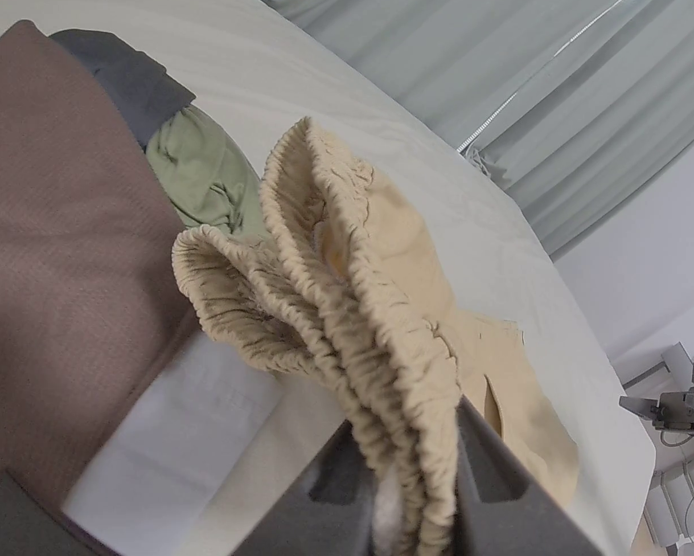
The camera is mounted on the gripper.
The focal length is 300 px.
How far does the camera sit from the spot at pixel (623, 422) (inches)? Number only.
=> 22.0
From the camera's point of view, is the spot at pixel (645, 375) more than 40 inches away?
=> yes
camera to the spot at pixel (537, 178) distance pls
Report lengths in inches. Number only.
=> 54.7
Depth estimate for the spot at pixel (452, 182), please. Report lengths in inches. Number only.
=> 30.9
